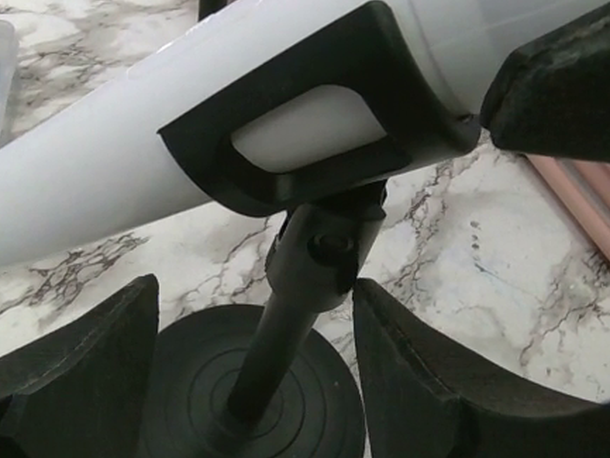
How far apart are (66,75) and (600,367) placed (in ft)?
1.27

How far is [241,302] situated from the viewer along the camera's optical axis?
0.962 feet

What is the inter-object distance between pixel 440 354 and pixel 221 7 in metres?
0.27

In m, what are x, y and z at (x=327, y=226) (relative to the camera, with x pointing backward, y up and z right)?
(-0.124, 0.001, 0.005)

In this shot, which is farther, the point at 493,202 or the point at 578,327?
the point at 493,202

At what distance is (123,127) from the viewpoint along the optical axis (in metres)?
0.10

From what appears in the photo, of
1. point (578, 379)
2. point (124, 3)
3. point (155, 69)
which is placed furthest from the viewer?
point (124, 3)

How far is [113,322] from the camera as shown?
0.11 meters

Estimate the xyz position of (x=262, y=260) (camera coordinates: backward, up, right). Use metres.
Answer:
(-0.314, -0.017, -0.024)

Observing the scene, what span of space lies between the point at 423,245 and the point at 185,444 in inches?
7.35

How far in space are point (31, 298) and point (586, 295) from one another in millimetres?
318

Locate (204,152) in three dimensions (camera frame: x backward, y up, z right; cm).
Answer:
(-9.4, 1.3, -1.7)

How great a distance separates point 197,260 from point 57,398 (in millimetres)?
228

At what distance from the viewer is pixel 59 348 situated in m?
0.09

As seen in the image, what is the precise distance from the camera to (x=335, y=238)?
0.13 metres

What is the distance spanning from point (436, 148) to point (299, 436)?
187 mm

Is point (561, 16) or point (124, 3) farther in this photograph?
point (124, 3)

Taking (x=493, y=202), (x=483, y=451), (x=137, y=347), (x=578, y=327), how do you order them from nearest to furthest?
(x=483, y=451)
(x=137, y=347)
(x=578, y=327)
(x=493, y=202)

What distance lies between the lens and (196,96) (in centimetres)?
9.3

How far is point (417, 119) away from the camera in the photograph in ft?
0.27

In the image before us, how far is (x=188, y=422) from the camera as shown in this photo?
234 millimetres

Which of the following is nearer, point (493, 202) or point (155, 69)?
point (155, 69)

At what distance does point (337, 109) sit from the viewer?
0.285 feet
